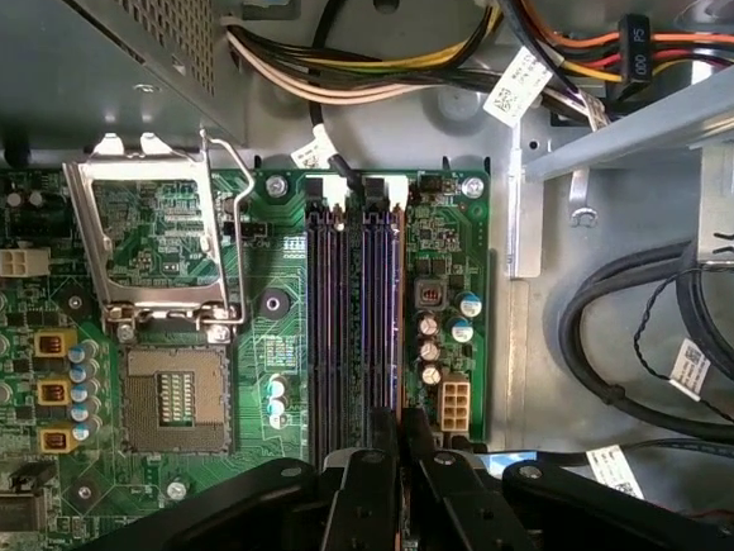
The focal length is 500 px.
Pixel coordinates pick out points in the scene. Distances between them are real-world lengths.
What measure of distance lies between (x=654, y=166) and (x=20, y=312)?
0.816 feet

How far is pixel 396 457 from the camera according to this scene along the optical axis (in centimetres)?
12.5

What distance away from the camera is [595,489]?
100 mm

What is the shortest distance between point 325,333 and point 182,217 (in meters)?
0.07

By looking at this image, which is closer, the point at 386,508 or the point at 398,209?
the point at 386,508

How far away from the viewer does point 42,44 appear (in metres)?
0.09

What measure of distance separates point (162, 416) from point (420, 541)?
116mm

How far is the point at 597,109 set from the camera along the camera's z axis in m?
0.15

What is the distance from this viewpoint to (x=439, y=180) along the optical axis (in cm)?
18.2

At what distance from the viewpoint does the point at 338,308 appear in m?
0.18

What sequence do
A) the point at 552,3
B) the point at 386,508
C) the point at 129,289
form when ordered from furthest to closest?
the point at 129,289, the point at 552,3, the point at 386,508

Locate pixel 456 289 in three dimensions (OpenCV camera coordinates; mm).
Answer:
(33, 5, 186)

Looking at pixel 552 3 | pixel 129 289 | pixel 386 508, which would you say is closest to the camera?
pixel 386 508

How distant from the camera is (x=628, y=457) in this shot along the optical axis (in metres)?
0.20

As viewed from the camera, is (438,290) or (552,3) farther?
(438,290)

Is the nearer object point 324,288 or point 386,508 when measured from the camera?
point 386,508

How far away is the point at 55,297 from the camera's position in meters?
0.18

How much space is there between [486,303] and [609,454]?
79mm

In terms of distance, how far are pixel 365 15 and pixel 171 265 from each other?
11.8 centimetres

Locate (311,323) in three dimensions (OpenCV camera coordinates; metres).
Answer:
(-0.020, 0.018, 0.181)

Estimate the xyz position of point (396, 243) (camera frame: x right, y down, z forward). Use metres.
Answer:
(0.010, -0.011, 0.172)

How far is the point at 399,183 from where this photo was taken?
168mm

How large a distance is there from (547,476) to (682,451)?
0.13 meters
